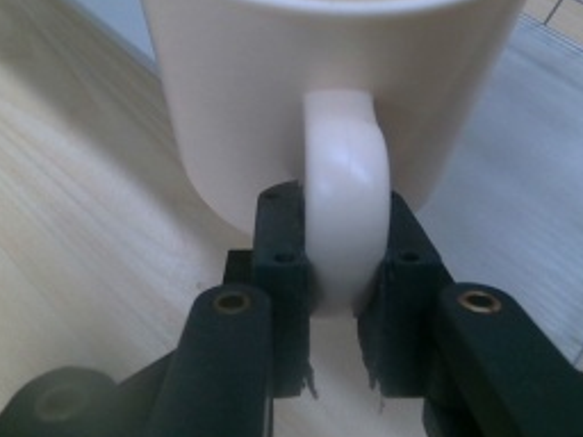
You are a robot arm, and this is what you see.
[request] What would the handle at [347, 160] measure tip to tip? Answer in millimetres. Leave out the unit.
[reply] 36
